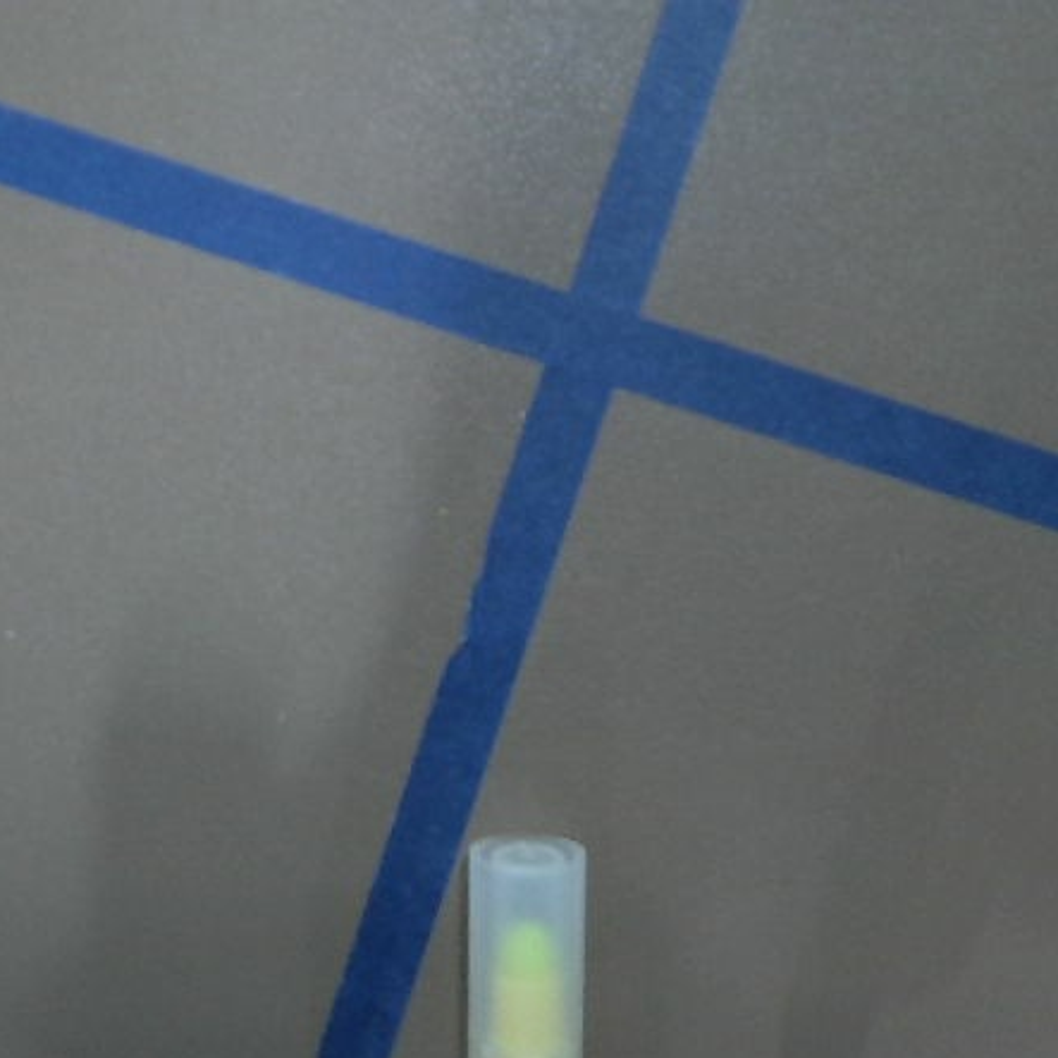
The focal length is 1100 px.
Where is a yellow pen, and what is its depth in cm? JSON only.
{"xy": [526, 877], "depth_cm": 14.8}
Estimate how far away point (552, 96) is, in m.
0.149
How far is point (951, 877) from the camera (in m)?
0.158
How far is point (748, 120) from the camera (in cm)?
14.9
